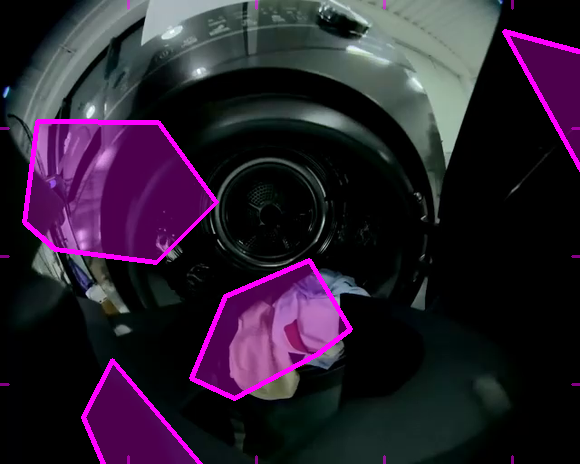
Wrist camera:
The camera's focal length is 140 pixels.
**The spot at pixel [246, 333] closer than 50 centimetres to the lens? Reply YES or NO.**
YES

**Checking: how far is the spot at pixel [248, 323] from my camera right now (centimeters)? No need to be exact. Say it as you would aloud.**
Twenty-four centimetres

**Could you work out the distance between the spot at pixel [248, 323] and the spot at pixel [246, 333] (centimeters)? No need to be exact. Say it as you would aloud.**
Two centimetres

